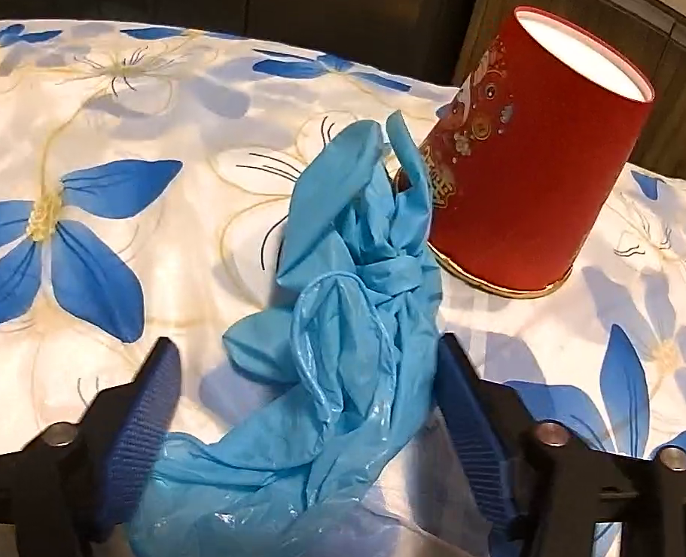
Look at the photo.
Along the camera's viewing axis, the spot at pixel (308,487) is 91 millimetres out.
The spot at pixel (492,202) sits 139 millimetres from the camera.
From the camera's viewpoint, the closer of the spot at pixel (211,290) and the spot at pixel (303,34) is the spot at pixel (211,290).
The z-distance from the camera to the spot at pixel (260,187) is 167 millimetres.
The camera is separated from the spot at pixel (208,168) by 168 millimetres.
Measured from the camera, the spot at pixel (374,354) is 99 millimetres away.
